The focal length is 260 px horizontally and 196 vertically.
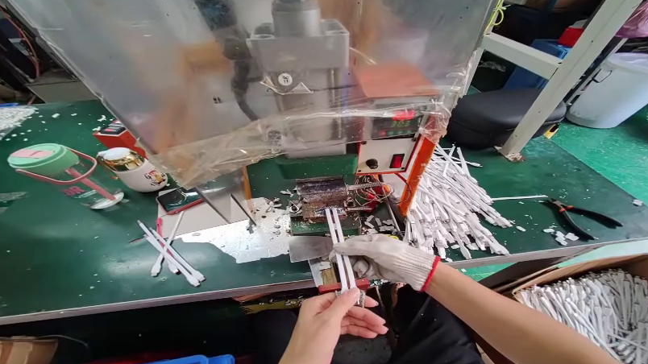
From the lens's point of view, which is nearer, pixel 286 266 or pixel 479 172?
pixel 286 266

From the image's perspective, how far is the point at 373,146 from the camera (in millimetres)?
311

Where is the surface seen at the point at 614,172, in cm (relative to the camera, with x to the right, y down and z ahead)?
(186.6, -8.0, 159.4)

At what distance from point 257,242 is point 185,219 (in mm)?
178

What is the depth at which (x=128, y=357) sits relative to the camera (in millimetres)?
997

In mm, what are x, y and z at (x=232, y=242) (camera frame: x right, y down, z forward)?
(-173, 152, 469)

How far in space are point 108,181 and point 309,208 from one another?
474 mm

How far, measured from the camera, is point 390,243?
1.053 ft

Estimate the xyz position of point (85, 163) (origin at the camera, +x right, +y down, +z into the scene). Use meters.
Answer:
(-0.486, -0.046, 0.549)

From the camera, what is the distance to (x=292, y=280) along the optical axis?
408 millimetres

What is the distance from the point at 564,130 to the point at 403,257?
8.025 feet

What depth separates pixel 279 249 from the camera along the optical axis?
0.446 metres

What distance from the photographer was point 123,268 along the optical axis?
435mm

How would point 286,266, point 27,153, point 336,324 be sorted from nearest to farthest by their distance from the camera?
point 336,324 < point 286,266 < point 27,153

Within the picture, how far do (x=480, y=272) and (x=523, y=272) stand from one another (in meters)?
0.386

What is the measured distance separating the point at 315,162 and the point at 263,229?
0.260 meters

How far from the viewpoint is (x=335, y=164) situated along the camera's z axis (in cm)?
31.1

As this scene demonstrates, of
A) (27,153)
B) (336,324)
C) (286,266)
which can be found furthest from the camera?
(27,153)

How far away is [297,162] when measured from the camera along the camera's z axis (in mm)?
309

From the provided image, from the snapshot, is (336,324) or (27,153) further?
(27,153)

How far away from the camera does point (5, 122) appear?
899 millimetres

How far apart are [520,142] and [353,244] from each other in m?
0.553
